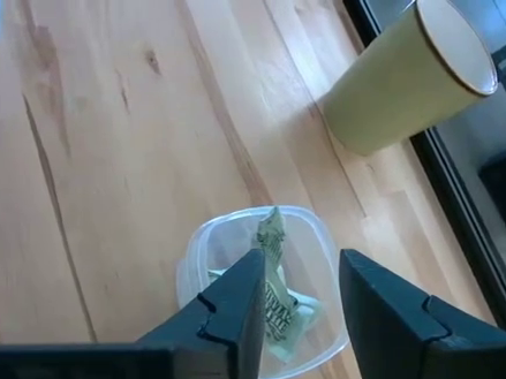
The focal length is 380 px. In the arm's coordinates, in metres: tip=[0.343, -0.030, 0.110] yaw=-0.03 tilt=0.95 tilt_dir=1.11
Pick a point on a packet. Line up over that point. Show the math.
Packet: pixel (276, 259)
Spot straight below the gripper: (179, 327)
Gap right in the picture ≈ 0.033 m
Gap up in the picture ≈ 0.031 m
Picture right, in the arm's axes = (cos(yaw), sin(yaw)) = (cos(-0.03), sin(-0.03)) = (1.000, -0.030)
Picture up, in the arm's axes = (-sin(yaw), cos(yaw)) = (0.030, 1.000)
Move = gap right · picture right + gap up · picture up = 0.033 · (1.000, -0.030) + 0.031 · (0.030, 1.000) = (0.034, 0.030) m
Goal = tip + move = (0.343, -0.030) + (0.034, 0.030) = (0.377, 0.000) m
Distance to move = √(0.034² + 0.030²) = 0.045 m
Lined up to begin with (within 0.02 m)? 0.045 ≥ 0.02, so no
